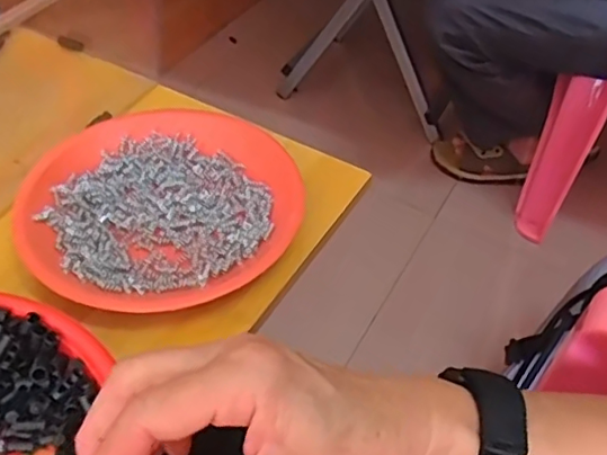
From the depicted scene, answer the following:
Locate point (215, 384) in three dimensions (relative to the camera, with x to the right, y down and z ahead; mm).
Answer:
(-32, 58, 242)

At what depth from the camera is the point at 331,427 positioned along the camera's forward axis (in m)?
0.24

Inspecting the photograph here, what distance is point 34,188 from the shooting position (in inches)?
18.64

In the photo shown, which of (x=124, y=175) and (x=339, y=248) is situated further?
(x=339, y=248)

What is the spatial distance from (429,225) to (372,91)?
40.0 centimetres

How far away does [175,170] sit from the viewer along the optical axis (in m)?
0.51

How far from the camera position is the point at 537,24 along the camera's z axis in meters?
0.88

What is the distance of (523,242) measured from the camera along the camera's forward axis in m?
1.19

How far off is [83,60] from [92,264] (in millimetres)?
269

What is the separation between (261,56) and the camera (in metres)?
1.59

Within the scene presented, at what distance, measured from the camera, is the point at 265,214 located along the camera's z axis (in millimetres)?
476

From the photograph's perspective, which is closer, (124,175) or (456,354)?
(124,175)

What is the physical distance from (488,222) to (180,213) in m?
0.86

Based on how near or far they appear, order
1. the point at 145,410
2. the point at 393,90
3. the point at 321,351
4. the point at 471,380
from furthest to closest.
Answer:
the point at 393,90 → the point at 321,351 → the point at 471,380 → the point at 145,410

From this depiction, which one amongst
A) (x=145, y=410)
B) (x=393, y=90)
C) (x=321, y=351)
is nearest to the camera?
(x=145, y=410)

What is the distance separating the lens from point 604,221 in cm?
145.2

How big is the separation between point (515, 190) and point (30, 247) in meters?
1.00

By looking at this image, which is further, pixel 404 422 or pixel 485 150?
pixel 485 150

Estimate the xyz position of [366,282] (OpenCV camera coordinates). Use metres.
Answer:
(0.113, 0.098, 1.160)

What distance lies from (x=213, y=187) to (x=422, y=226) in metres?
0.77

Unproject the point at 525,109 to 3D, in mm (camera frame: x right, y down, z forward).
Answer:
(367, -195, 1058)

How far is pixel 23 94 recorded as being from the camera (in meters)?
0.57

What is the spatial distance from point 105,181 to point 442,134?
931mm
